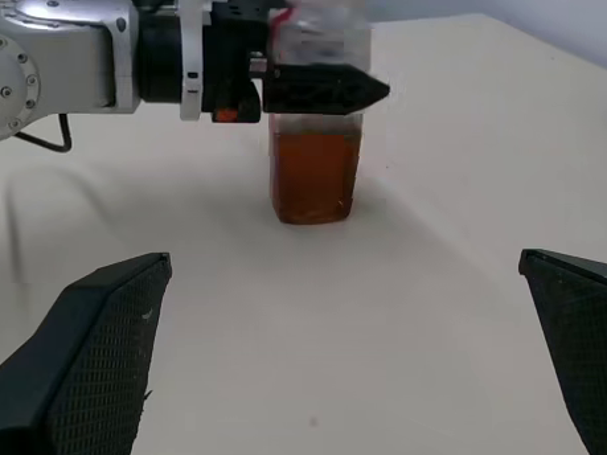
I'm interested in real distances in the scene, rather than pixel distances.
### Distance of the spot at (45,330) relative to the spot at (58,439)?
approx. 1.5 cm

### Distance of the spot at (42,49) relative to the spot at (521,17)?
approx. 75.2 cm

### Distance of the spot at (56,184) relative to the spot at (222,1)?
approx. 18.6 cm

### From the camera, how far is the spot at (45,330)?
approx. 6.8 cm

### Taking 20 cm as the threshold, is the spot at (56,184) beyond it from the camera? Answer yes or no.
yes

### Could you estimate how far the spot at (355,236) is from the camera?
approx. 35.8 cm

